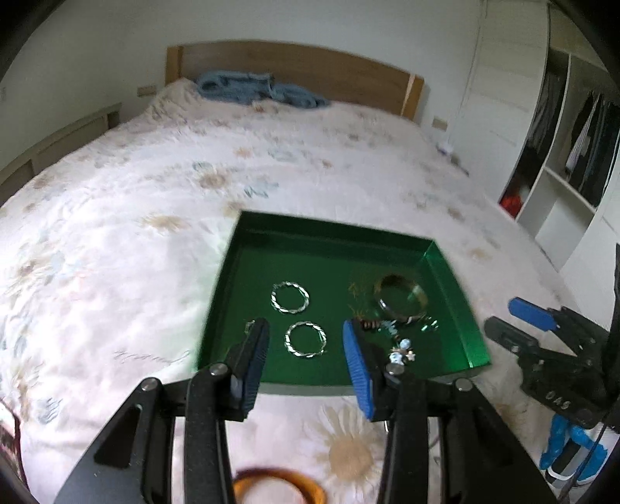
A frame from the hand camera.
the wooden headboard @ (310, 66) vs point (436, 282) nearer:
Point (436, 282).
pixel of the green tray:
(333, 229)
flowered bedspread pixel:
(136, 233)
